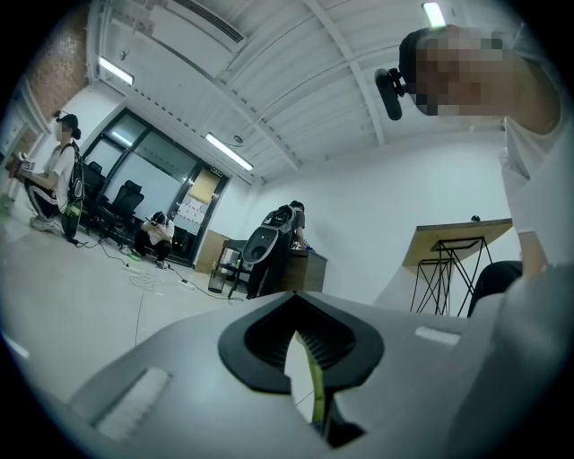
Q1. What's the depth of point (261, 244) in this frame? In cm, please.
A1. Estimated at 141.5 cm.

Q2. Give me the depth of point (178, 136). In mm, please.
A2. Looks like 2384 mm.

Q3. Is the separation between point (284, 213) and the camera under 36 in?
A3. nope

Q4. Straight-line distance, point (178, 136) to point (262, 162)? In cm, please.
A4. About 229.6 cm, straight-line.

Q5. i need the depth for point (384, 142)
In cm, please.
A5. Its depth is about 183.8 cm.

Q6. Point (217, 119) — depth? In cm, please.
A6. Approximately 217.6 cm.

